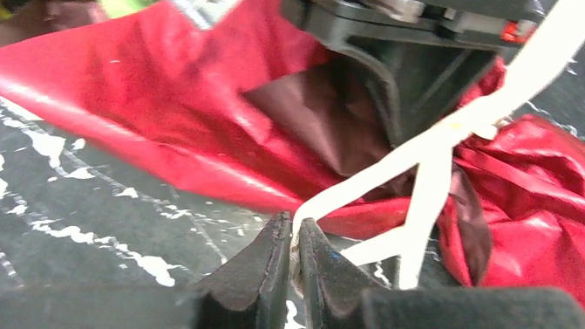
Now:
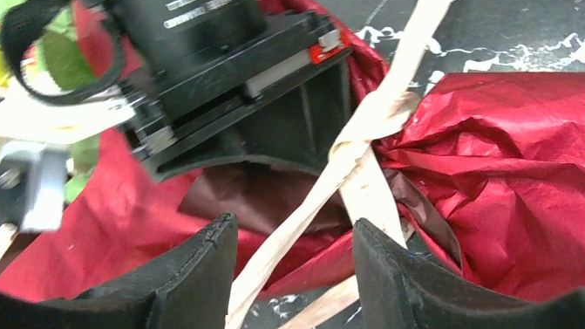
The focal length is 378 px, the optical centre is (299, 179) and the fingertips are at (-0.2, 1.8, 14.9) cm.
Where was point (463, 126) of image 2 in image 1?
[543, 161]
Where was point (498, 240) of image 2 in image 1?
[519, 260]
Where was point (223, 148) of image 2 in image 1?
[382, 59]
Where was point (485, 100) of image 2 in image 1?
[573, 149]
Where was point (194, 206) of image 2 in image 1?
[273, 97]
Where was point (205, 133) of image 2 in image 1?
[397, 34]
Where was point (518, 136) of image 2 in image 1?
out of view
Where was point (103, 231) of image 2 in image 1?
[149, 67]
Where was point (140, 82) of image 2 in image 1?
out of view
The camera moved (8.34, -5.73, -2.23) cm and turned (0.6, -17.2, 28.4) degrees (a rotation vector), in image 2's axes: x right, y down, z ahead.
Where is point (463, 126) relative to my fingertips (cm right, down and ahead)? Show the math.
In image 1: (543, 161)
Lens distortion: small
With the camera's turn undone = (543, 161) rotated by (-0.6, 17.2, -28.4) degrees = (689, -19)
Parallax in x = 689 - 463 = 226 px
Pixels from centre = 689 - 299 = 390 px
Depth = (focal length * move right - pixels from centre * move ahead) / parallax = (378 * 8.34 - 390 * (-2.23)) / 226 = (3152.52 - (-869.7)) / 226 = 4022.22 / 226 = 17.8 cm
Right of the camera = (x - centre x) * depth / focal length = (463 - 299) * 17.8 / 378 = 7.7 cm
Down from the camera = (y - centre y) * depth / focal length = (126 - 179) * 17.8 / 378 = -2.5 cm
Offset = (right, down, depth) - fingertips = (7.7, -2.5, 17.8) - (-0.2, 1.8, 14.9) = (7.9, -4.3, 2.9) cm
Would closing now pinch that exact spot? no
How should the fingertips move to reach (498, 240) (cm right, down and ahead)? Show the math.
In image 1: (519, 260)
Lens distortion: small
With the camera's turn undone = (519, 260) rotated by (-0.6, 17.2, -28.4) degrees = (725, 107)
Parallax in x = 725 - 498 = 227 px
Pixels from centre = 725 - 299 = 426 px
Depth = (focal length * move right - pixels from centre * move ahead) / parallax = (378 * 8.34 - 426 * (-2.23)) / 227 = (3152.52 - (-949.98)) / 227 = 4102.5 / 227 = 18.1 cm
Right of the camera = (x - centre x) * depth / focal length = (498 - 299) * 18.1 / 378 = 9.5 cm
Down from the camera = (y - centre y) * depth / focal length = (240 - 179) * 18.1 / 378 = 2.9 cm
Offset = (right, down, depth) - fingertips = (9.5, 2.9, 18.1) - (-0.2, 1.8, 14.9) = (9.7, 1.1, 3.2) cm
Would closing now pinch that exact spot? no
